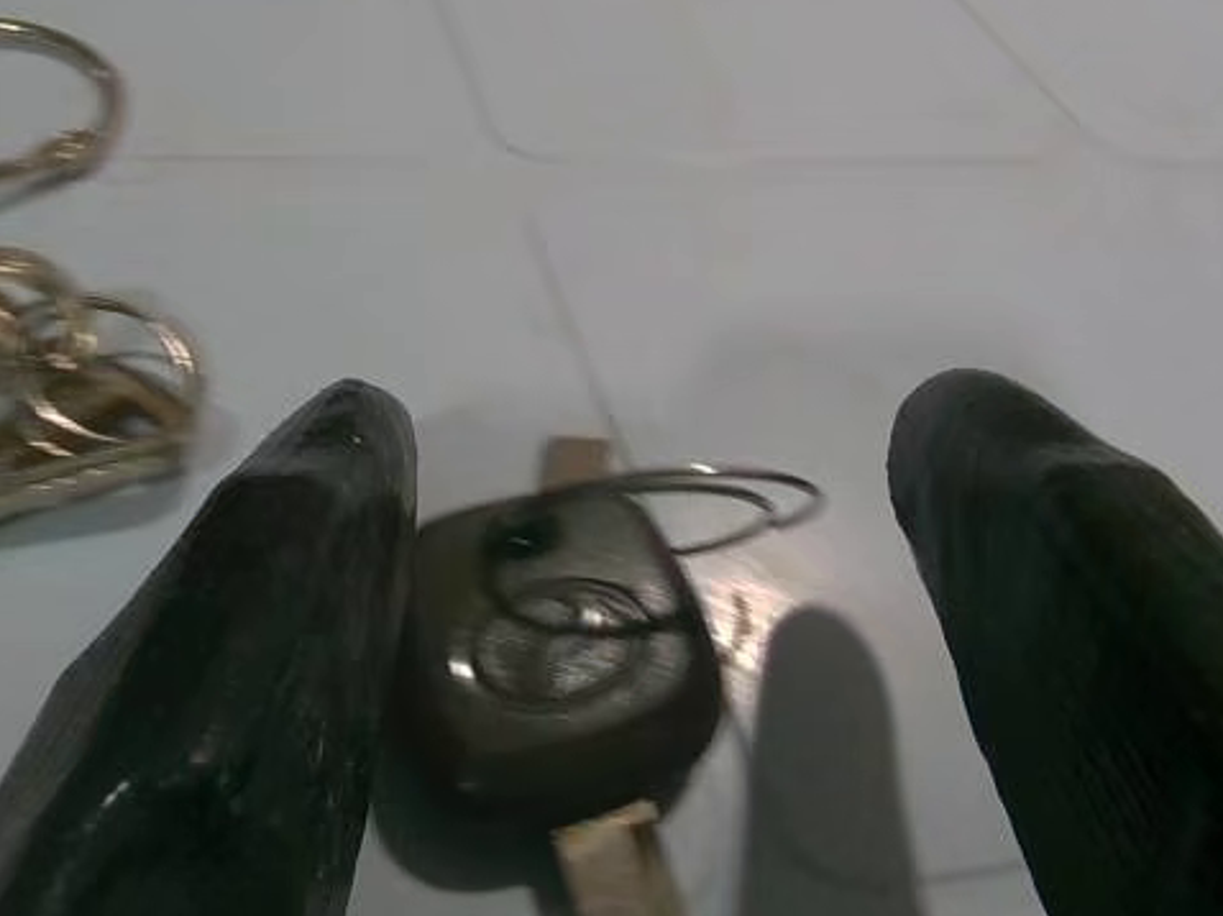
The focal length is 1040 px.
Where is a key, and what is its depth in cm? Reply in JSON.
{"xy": [564, 699], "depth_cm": 9.2}
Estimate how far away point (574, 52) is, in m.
0.185
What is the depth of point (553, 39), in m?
0.187
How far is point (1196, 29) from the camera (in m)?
0.231
